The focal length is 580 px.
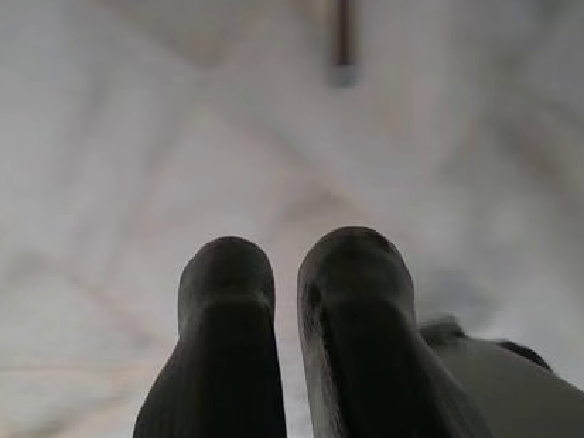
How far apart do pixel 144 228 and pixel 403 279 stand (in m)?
0.551

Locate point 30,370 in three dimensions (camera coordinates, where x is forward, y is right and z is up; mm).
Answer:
(615, -295, -172)

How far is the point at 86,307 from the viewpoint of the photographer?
612mm

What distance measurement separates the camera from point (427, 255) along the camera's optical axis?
2.000 ft

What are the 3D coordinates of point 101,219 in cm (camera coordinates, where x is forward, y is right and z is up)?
(61.2, -21.0, -0.1)

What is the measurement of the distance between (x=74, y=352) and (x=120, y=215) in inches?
6.39

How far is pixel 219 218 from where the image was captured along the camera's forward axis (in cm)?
61.0

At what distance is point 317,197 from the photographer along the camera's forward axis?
1.995ft

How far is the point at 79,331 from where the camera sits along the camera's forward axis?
613 millimetres

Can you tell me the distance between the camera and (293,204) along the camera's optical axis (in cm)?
60.9

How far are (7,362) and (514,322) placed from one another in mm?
554

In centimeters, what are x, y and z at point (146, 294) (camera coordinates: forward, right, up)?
(61.2, -16.0, -8.3)

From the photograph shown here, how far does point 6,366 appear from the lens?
61.6 cm

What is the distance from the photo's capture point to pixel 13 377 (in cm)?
61.6

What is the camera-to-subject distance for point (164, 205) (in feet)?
2.004
